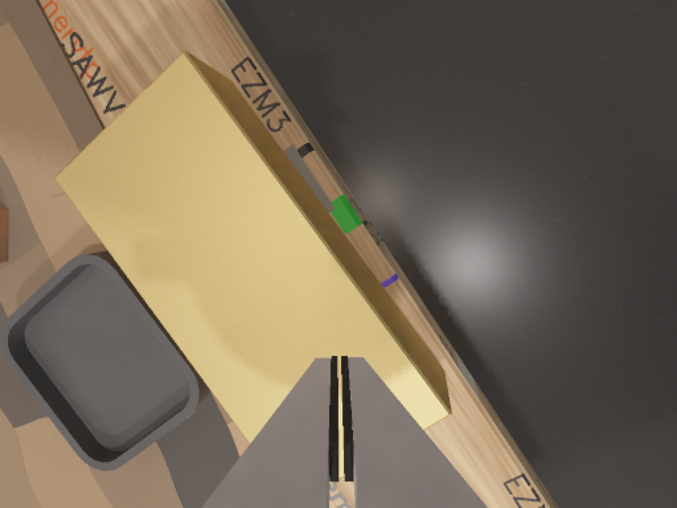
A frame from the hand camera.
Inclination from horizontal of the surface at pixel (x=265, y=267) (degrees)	0
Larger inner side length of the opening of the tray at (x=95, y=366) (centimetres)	7.3
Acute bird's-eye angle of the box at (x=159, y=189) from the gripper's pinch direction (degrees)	54
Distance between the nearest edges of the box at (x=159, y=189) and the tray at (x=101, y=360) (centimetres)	1.8
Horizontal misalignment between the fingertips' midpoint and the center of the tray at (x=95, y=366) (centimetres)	11.5
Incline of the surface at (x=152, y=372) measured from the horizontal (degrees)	0
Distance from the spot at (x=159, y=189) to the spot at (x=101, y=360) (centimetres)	9.6
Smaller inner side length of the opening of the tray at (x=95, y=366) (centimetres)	6.3
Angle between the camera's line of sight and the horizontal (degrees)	77
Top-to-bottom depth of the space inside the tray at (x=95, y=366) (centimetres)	0.8
